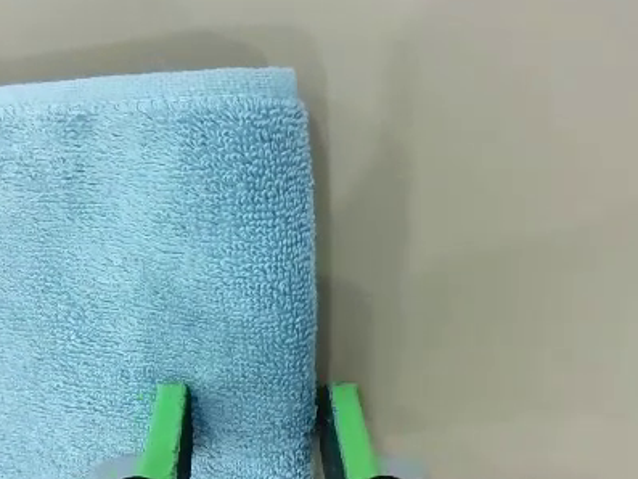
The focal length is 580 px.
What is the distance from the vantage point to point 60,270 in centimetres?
14.3

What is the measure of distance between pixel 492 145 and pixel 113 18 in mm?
107

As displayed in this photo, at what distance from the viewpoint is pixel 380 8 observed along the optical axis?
138 millimetres

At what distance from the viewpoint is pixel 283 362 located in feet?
0.464

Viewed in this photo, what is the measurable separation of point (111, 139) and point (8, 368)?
0.075 metres

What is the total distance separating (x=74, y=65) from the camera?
15.1 cm

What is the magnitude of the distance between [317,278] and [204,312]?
3.1 centimetres

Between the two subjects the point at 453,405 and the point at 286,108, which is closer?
the point at 286,108

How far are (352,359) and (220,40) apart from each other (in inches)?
3.59

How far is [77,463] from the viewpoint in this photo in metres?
0.151

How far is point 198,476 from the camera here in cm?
14.6

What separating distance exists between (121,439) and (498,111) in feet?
0.435

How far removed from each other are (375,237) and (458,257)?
22 millimetres

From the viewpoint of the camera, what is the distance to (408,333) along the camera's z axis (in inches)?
5.99

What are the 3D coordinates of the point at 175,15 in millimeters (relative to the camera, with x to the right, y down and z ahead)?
(-37, -60, 145)

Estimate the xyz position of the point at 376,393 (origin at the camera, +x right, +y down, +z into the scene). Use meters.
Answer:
(0.016, 0.042, 0.156)

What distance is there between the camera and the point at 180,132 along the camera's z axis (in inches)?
5.19

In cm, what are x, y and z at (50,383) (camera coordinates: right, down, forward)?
(-7.5, 4.1, 14.8)

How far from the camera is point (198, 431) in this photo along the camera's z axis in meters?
0.145
